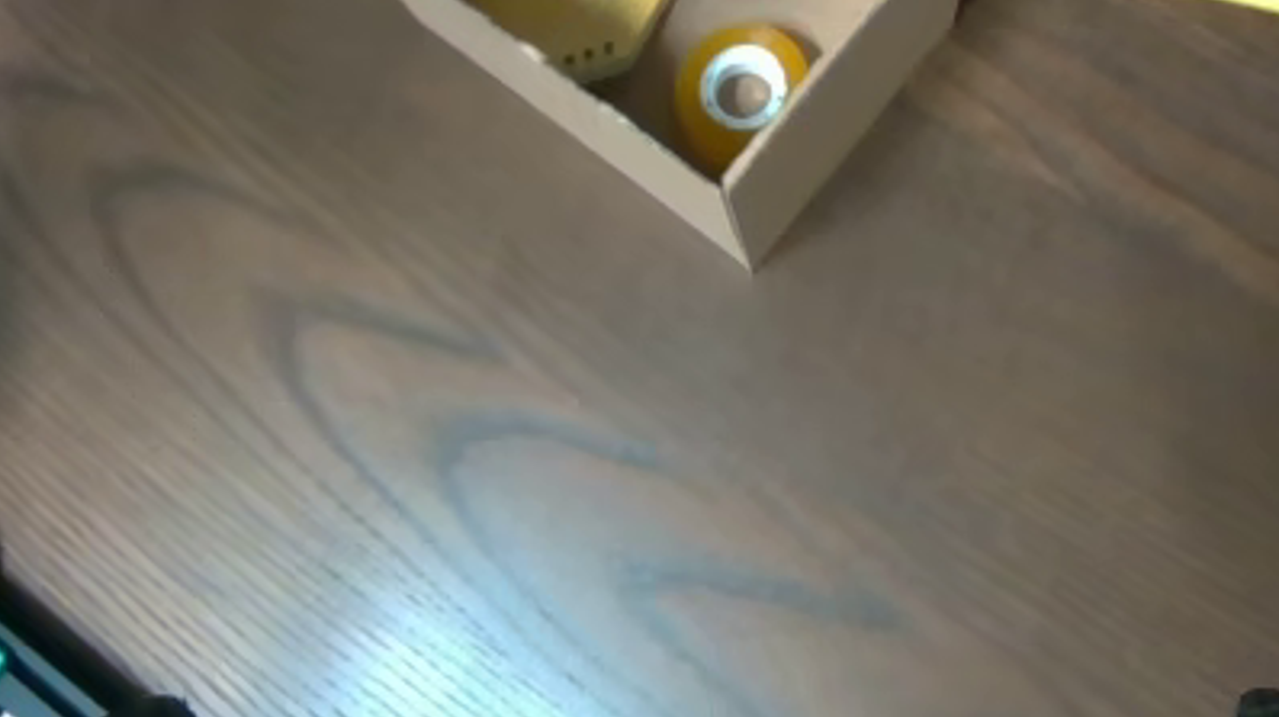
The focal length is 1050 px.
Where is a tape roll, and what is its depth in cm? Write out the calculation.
Position in the image: (747, 65)
Edges: (684, 134), (787, 32)
Span in pixels = sqrt((787 - 684)^2 + (134 - 32)^2) = 145 px
Real span: about 5.8 cm
Distance from the camera = focal length * real span / span in pixels = 1050 * 5.8 / 145 = 42.0 cm
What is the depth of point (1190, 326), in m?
0.402
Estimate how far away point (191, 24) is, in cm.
48.3
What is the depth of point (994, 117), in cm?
42.5
